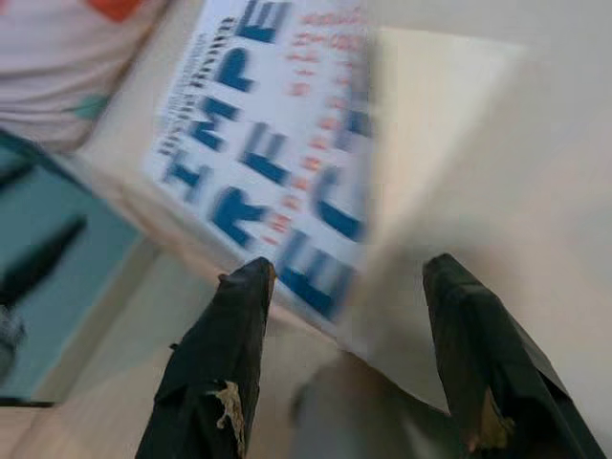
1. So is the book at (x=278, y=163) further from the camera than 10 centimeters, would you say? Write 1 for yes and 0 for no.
1
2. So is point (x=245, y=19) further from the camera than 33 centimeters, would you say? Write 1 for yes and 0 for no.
0
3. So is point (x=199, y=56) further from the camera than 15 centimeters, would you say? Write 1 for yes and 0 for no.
1
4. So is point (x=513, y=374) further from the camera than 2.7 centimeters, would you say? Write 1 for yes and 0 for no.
1
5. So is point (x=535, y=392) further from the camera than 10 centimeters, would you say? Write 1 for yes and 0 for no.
0
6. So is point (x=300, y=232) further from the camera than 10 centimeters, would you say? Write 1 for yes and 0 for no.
1
